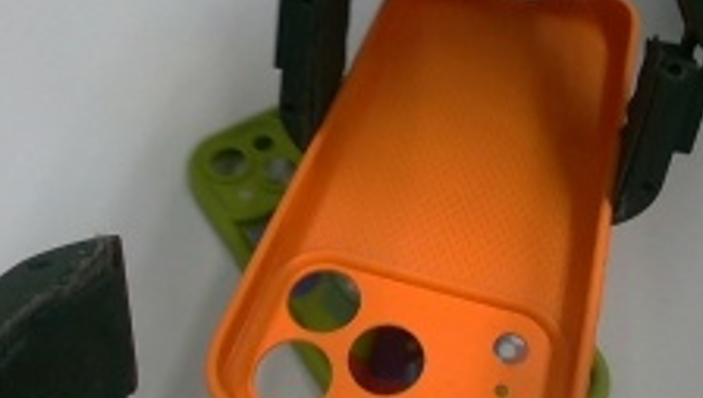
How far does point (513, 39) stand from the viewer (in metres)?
0.200

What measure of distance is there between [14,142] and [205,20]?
9.1 cm

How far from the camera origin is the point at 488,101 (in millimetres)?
188

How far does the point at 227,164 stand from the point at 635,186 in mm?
143

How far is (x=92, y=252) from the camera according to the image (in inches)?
3.20

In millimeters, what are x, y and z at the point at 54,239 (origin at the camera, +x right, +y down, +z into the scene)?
(-99, 14, 237)

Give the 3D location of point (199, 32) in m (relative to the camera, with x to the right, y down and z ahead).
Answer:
(-0.063, -0.069, 0.292)

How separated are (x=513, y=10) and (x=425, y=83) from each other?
1.55 inches

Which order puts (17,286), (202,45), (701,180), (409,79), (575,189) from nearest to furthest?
(17,286)
(575,189)
(409,79)
(701,180)
(202,45)

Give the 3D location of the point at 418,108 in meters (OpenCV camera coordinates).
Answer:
(0.019, -0.025, 0.188)

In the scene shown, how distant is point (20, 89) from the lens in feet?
0.898

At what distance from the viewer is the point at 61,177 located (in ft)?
0.823

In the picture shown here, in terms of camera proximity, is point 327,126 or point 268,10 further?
point 268,10

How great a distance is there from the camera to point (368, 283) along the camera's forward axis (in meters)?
0.157

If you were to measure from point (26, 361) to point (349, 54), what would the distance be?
0.235 meters

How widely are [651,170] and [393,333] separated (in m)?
0.069

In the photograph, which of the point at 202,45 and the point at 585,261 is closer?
the point at 585,261

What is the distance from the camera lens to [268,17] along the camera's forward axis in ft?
0.981

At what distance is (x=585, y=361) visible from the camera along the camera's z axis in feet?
0.433

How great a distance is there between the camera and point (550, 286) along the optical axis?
0.153 m

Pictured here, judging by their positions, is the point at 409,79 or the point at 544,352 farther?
the point at 409,79

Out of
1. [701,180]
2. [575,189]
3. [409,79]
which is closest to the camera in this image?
[575,189]
